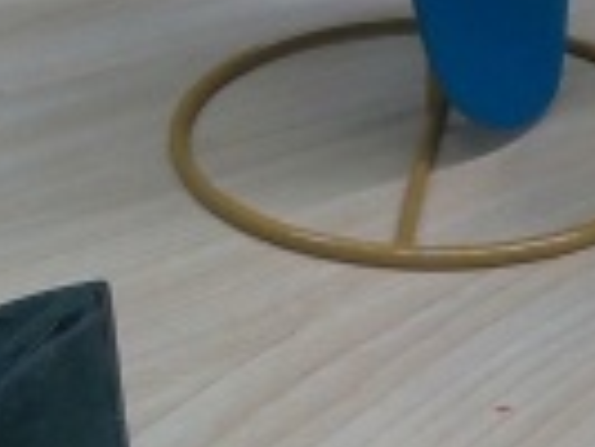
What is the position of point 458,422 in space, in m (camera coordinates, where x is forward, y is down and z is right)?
(0.196, 0.041, 0.033)

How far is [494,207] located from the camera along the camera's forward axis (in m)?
0.263

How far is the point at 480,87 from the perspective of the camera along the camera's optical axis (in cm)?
27.7

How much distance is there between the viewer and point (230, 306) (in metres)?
0.237

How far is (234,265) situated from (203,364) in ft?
0.121

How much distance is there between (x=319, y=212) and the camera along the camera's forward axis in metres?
0.268

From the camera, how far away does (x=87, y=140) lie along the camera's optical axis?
313mm

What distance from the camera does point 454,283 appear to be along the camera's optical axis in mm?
237

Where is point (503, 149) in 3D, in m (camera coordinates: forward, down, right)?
(0.292, -0.022, 0.063)

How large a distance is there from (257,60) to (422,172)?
0.096 metres

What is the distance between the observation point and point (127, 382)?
0.712ft

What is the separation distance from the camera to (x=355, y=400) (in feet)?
0.672

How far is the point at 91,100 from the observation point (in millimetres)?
337

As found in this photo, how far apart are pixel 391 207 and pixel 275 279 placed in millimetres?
42

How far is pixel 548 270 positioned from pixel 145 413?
0.334ft

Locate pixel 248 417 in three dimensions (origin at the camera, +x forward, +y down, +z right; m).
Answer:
(0.204, 0.040, -0.009)
